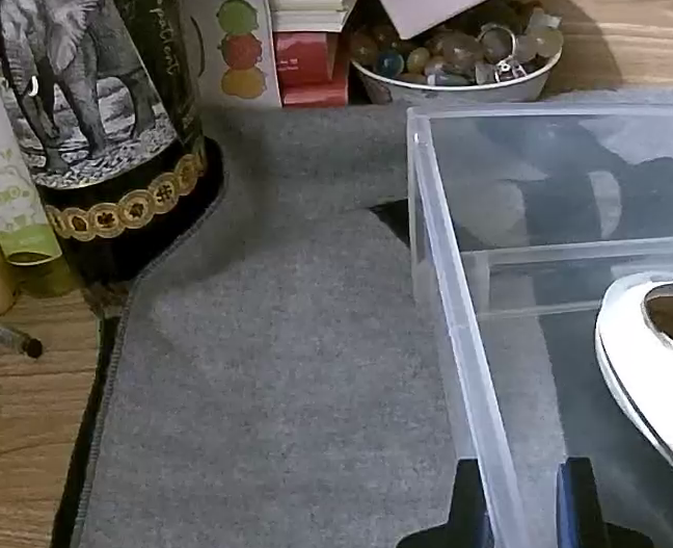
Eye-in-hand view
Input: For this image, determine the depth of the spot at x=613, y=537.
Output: The distance from the camera to the spot at x=613, y=537 is 0.085 meters.
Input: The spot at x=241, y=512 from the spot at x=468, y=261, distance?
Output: Straight-line distance, the spot at x=241, y=512 to the spot at x=468, y=261: 0.113 meters.
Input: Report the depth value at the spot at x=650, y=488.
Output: The distance between the camera and the spot at x=650, y=488 comes out to 0.163 meters.
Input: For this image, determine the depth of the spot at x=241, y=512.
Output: Looking through the camera, the spot at x=241, y=512 is about 0.181 meters away.
